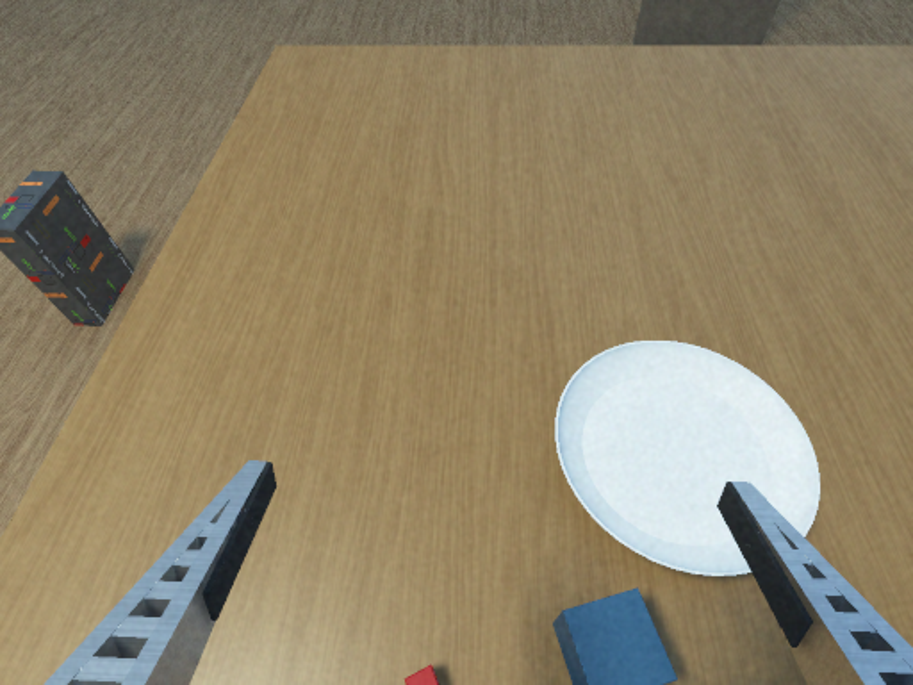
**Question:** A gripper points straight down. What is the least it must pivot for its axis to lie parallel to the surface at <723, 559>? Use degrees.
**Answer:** 51

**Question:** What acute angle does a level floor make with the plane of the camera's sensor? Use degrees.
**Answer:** 37

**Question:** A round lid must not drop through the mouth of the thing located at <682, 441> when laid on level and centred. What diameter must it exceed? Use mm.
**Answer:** 172

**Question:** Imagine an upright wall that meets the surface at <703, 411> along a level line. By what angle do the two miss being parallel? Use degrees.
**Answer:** 90

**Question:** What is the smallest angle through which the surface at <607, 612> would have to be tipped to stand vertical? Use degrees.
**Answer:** 90

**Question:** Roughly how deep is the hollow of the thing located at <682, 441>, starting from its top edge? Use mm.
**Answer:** 19

